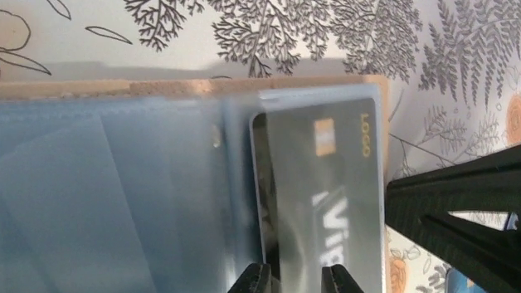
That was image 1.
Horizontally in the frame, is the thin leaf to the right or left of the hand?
left
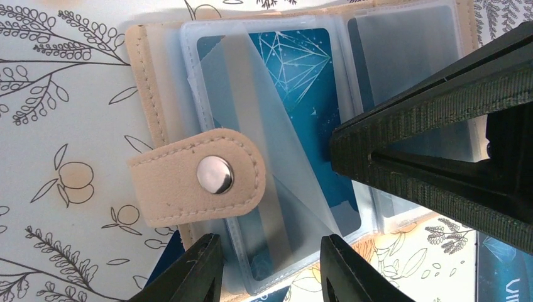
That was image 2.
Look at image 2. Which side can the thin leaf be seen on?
left
